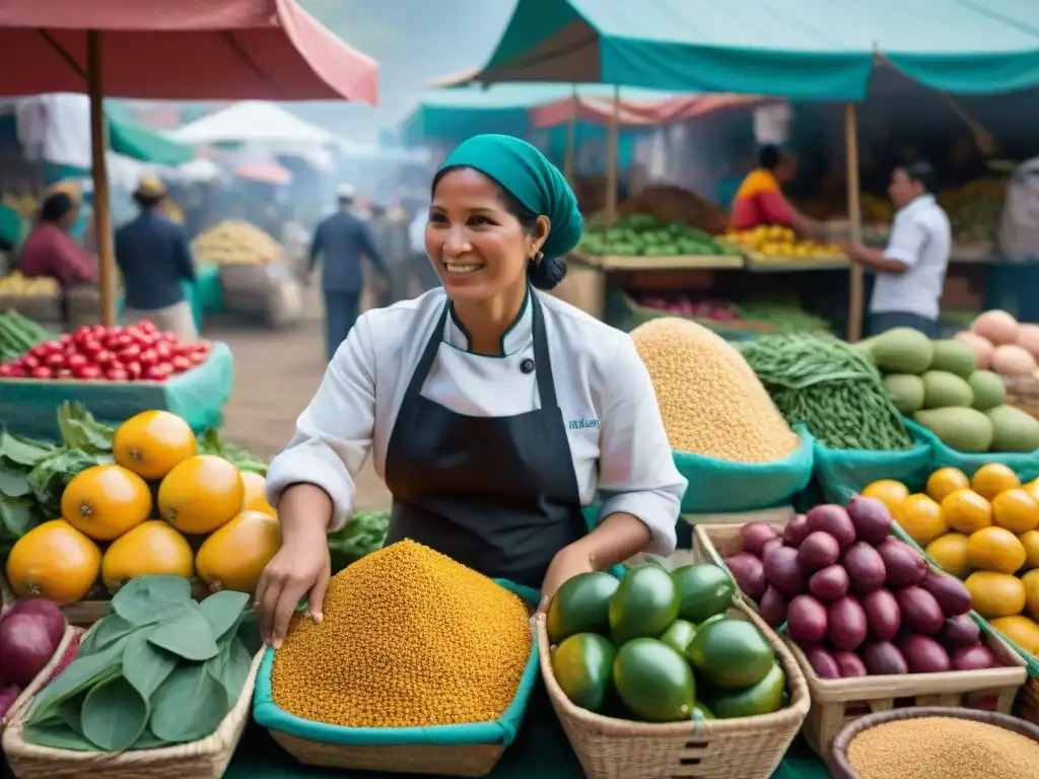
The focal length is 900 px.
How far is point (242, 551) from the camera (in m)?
1.770
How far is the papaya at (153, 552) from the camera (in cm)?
182.9
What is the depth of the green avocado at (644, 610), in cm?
131.8
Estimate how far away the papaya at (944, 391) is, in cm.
295.5
